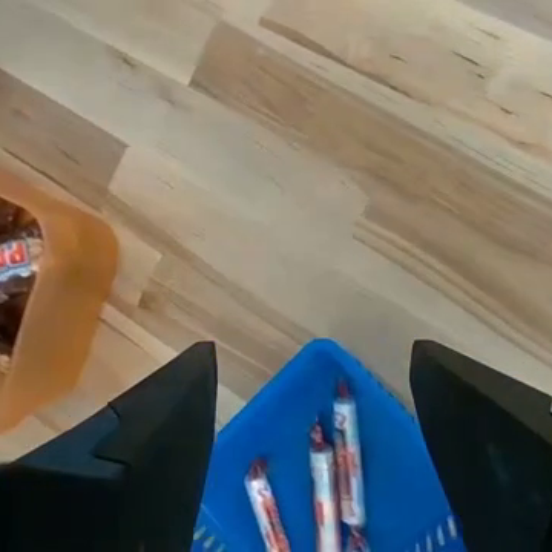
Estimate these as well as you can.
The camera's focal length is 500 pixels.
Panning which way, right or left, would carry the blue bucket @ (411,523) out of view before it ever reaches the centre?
Left.

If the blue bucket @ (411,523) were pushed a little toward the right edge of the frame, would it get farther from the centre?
Yes.

